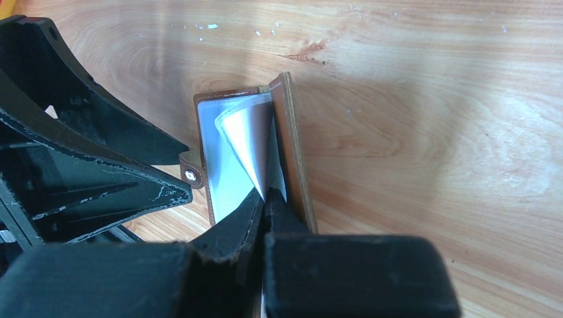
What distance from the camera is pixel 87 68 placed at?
0.285m

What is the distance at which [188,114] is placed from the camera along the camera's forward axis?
217 mm

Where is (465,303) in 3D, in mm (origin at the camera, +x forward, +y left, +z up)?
(138, -92, -72)

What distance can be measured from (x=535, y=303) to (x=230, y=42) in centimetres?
20.7

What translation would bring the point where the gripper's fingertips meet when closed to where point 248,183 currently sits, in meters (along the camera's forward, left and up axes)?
(0.026, 0.012, 0.002)

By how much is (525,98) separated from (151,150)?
0.706 feet

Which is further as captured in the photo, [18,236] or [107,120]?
[107,120]

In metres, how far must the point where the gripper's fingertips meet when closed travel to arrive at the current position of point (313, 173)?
0.034

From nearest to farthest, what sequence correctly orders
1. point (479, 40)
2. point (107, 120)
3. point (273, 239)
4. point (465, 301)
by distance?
point (273, 239) < point (479, 40) < point (465, 301) < point (107, 120)

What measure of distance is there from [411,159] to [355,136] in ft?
0.097

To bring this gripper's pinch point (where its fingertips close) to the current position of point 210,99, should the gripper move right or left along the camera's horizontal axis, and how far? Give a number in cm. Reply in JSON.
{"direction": "left", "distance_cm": 3.9}

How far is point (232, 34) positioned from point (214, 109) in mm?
50

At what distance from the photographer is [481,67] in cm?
11.7

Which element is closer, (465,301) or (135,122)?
(465,301)

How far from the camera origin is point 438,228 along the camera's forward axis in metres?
0.138

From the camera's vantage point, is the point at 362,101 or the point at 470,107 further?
the point at 362,101

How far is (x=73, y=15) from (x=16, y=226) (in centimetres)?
23.8

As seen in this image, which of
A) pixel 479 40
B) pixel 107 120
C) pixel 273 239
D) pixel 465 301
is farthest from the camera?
pixel 107 120

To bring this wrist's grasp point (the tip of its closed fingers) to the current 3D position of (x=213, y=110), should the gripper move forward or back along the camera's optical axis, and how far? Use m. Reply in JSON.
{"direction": "forward", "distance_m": 0.029}

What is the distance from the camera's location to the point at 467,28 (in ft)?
0.382

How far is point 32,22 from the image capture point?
0.154 m

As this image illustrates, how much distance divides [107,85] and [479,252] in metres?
0.314

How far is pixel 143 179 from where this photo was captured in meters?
0.162

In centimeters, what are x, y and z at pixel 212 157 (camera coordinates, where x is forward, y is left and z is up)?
(18.3, 4.3, 0.0)

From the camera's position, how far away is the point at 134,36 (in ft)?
0.767

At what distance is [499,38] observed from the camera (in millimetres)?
112

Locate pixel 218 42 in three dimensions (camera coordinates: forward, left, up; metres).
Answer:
(0.188, 0.040, 0.076)
